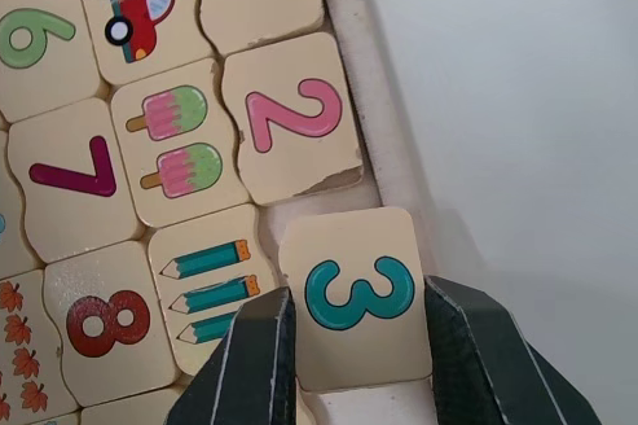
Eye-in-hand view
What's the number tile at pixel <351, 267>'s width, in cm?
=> My estimate is 2.4 cm.
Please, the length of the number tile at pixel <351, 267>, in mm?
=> Roughly 35 mm.
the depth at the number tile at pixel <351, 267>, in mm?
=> Close to 101 mm.
